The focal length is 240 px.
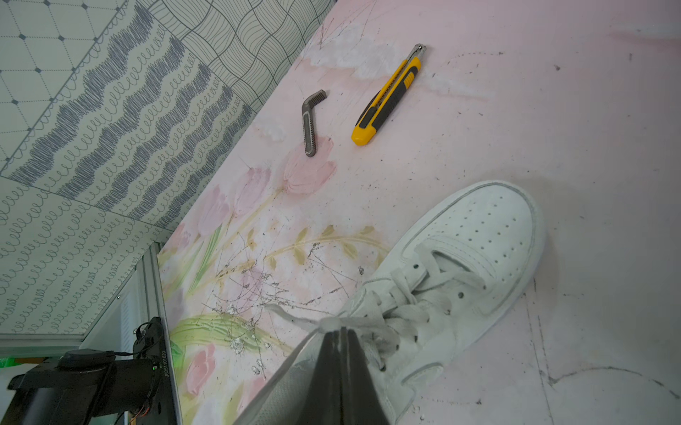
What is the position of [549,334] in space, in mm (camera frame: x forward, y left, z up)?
(176, -157, -88)

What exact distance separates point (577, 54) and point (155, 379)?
0.664 m

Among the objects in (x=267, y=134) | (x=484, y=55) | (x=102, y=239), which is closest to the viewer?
(x=484, y=55)

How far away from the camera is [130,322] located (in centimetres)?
49.8

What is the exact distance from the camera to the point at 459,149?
10.40 inches

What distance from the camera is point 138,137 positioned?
0.477 meters

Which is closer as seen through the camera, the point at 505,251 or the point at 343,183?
the point at 505,251

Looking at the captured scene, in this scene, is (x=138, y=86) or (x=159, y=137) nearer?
(x=138, y=86)

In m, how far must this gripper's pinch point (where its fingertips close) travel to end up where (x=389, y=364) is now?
0.064

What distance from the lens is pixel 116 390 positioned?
0.334 m

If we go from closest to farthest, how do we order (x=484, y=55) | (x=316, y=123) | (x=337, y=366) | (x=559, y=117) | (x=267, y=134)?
(x=337, y=366) → (x=559, y=117) → (x=484, y=55) → (x=316, y=123) → (x=267, y=134)

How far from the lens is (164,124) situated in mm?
492

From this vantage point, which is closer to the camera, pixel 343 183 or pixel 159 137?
pixel 343 183

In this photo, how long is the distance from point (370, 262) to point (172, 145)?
0.504 m

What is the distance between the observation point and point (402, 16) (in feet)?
1.313

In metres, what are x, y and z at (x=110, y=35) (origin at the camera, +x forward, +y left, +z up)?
(0.393, 0.376, 0.266)

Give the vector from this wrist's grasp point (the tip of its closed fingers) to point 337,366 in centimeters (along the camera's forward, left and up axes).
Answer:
(-2.1, 0.0, 0.4)

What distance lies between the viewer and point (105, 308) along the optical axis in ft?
1.919

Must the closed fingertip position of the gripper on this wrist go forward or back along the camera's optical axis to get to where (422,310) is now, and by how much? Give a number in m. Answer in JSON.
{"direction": "forward", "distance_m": 0.053}

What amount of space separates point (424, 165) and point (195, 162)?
1.719ft

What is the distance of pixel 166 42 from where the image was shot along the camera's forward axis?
43.8 centimetres

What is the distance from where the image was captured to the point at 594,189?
0.630 feet

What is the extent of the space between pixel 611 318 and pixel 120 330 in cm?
75.9

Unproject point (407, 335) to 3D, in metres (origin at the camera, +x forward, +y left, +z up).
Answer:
(0.145, -0.043, -0.072)

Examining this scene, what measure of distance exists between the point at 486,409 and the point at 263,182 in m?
0.404

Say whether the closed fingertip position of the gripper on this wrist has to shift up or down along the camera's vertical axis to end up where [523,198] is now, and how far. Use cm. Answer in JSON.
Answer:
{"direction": "up", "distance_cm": 5.7}

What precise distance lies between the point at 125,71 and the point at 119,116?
76mm
